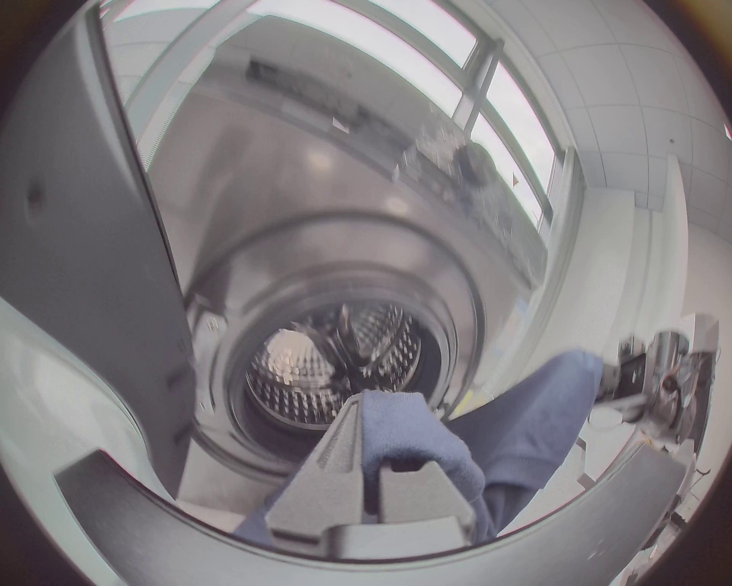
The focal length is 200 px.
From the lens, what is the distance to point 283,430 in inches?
11.15

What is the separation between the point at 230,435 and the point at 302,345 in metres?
0.322

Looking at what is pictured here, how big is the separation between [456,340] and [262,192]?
30.5 centimetres

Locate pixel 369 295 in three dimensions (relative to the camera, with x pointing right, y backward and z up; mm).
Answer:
(3, -201, -3)

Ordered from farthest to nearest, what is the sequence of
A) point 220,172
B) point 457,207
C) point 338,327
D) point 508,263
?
point 338,327, point 508,263, point 457,207, point 220,172

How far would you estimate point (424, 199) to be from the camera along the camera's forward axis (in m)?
0.184

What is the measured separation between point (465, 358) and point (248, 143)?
1.287ft

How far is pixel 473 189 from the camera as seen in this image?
0.192 metres

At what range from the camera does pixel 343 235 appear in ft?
0.579

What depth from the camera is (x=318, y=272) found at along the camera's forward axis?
0.181 m

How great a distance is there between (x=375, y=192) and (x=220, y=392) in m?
0.265

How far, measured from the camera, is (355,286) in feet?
0.640

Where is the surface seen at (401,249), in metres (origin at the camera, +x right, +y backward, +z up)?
(0.037, -0.202, 0.044)

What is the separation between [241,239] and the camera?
14.5 cm

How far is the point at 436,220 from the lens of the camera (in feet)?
0.648

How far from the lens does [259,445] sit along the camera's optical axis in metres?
0.215

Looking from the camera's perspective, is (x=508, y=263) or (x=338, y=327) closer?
(x=508, y=263)

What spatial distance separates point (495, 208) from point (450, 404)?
0.344 m

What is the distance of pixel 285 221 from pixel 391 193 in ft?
0.323

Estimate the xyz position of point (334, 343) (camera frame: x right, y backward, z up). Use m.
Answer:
(-0.087, -0.535, -0.143)

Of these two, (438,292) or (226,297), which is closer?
(226,297)

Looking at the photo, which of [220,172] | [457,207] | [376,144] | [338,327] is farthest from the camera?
[338,327]

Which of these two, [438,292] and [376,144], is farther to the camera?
[438,292]
